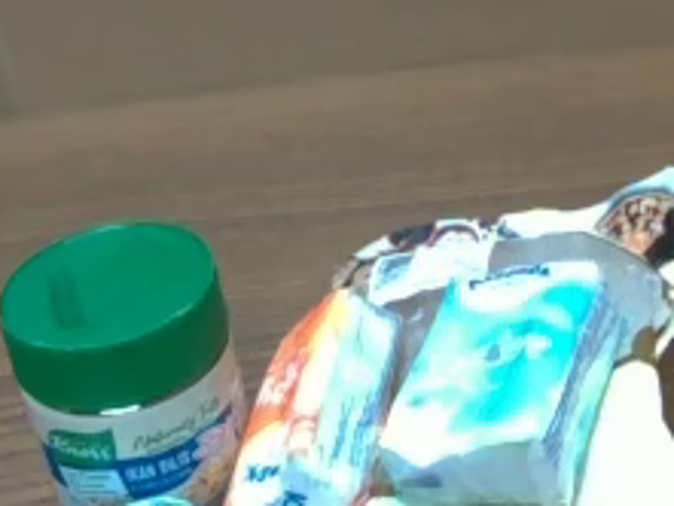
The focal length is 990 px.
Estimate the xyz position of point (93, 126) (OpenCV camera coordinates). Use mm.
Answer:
(-147, -77, 590)

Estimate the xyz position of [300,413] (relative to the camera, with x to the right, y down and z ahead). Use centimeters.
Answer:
(-1.1, 4.6, 28.8)

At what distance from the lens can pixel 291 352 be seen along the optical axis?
32.5 cm

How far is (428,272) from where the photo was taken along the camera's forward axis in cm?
36.5

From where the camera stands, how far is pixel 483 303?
11.50 inches

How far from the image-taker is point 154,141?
56.5 centimetres

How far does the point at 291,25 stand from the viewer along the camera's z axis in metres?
0.60

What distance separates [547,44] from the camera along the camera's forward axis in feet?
2.03

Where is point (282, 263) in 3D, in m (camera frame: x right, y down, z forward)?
(-0.025, 0.004, 0.444)

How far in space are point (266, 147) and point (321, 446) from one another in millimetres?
287

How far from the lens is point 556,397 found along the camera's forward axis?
251 mm

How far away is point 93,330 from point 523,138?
12.14 inches

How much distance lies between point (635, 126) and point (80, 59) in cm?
33.4

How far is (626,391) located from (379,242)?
0.534ft

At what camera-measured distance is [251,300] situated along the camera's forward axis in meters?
0.42

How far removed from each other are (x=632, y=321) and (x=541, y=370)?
58mm

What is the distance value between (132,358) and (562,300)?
11.9 centimetres

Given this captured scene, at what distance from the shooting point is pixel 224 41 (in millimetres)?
606
